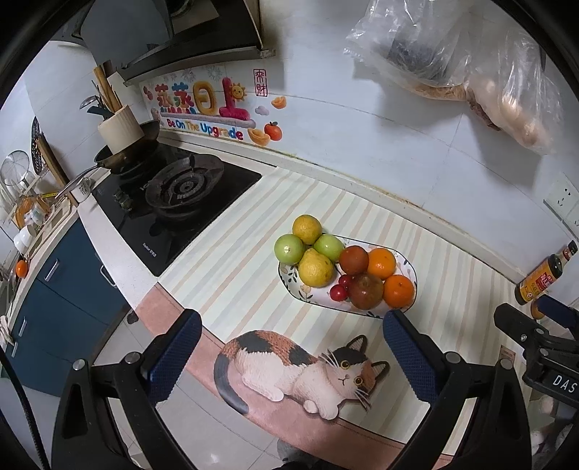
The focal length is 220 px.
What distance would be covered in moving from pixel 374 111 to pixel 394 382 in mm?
514

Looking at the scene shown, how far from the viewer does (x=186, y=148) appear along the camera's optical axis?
761mm

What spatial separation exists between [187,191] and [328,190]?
0.39 meters

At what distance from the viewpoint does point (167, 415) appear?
781mm

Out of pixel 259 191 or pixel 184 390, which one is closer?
pixel 259 191

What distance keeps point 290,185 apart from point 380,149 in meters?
0.26

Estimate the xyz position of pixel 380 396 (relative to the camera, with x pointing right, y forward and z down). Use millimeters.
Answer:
(151, 289, 255)

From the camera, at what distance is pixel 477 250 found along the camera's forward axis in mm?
420

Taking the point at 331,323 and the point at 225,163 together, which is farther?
the point at 225,163

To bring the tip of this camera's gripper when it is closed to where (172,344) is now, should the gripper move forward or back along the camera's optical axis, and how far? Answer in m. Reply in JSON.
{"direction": "back", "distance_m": 0.054}

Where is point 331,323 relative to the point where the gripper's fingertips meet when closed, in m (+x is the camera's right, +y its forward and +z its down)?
(0.072, 0.243, 0.103)

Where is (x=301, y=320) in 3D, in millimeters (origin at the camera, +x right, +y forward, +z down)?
(19, 379, 133)

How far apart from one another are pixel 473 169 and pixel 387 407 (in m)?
0.48

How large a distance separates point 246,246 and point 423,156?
43.0cm

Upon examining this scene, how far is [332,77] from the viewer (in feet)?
1.17

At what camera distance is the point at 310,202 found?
546 mm

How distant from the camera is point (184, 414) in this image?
800 millimetres

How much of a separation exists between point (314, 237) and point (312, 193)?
19.7 centimetres

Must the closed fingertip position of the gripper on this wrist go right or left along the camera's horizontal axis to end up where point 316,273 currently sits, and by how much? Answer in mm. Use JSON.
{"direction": "right", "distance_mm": 42}

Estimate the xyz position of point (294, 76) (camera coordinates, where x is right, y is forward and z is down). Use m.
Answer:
(0.009, 0.394, -0.380)

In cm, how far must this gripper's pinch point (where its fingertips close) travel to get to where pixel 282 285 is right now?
29.2

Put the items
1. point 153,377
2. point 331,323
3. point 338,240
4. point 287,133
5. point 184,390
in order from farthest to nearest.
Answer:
1. point 184,390
2. point 287,133
3. point 338,240
4. point 331,323
5. point 153,377

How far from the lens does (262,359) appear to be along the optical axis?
0.34 metres

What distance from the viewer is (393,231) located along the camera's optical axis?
488 millimetres

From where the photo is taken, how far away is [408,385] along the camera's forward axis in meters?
0.29

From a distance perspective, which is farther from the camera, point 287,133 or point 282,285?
point 287,133

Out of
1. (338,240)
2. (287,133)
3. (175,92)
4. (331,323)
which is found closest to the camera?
(331,323)
